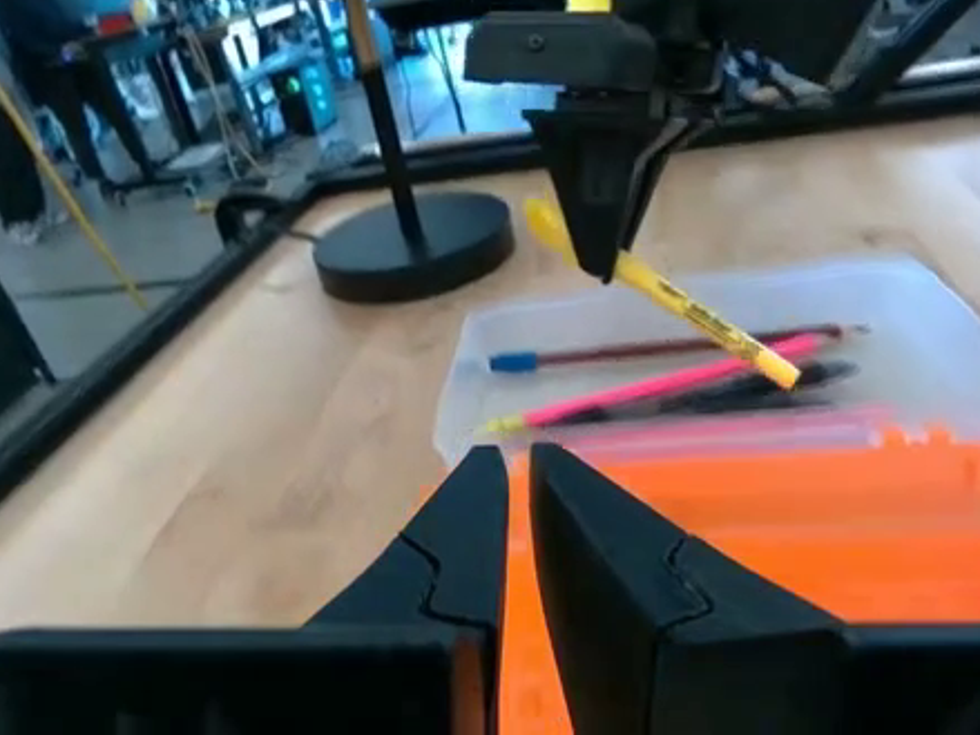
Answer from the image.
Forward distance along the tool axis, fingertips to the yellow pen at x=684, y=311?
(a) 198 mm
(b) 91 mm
a
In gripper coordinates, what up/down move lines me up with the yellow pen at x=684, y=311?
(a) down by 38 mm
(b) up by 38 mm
a
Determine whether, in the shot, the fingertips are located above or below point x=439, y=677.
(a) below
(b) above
b
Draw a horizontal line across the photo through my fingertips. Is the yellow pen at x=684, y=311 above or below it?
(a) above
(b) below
a
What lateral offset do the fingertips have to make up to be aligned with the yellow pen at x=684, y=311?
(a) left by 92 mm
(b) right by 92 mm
b
